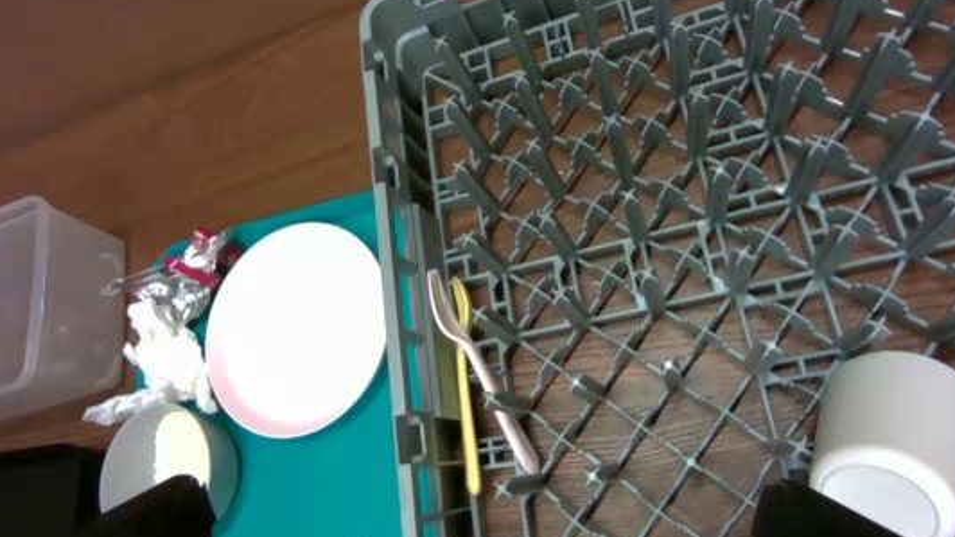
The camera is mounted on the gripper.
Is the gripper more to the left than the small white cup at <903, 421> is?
yes
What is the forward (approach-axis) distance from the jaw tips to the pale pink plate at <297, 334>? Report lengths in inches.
14.9 in ahead.
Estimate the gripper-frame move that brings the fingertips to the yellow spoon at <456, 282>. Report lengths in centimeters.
In the tool frame, the offset from the fingertips to the yellow spoon at <456, 282> is 2.1 cm left, 10.4 cm down and 33.5 cm forward.
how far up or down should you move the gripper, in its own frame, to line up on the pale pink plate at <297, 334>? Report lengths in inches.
The up/down offset of the pale pink plate at <297, 334> from the tool axis, in the gripper's own frame, is 6.8 in down.
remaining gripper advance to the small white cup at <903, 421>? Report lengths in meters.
The small white cup at <903, 421> is 0.145 m ahead.
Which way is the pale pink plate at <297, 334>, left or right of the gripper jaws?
Pretty sure it's left.
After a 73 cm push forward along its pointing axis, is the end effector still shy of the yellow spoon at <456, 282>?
no
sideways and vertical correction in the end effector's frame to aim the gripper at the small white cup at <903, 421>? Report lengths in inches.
To center the small white cup at <903, 421> on the tool axis, the gripper moves 7.5 in right and 3.6 in down.
